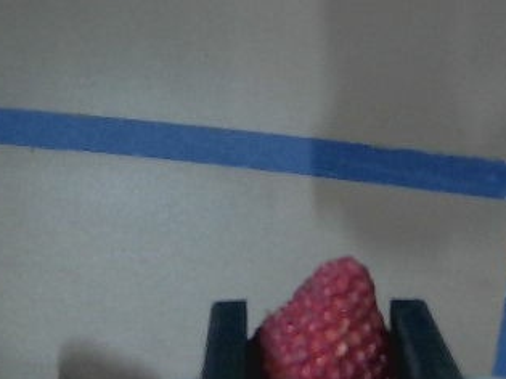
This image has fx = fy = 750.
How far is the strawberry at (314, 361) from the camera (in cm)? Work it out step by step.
True size: about 2.4 cm
Edges: (264, 366), (389, 356)
Apparent size = sqrt((389 - 264)^2 + (366 - 356)^2) = 125 px
Depth = focal length * true size / apparent size = 750 * 2.4 / 125 = 14.4 cm
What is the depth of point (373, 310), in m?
0.147
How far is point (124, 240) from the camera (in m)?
0.192
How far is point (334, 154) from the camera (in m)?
0.176
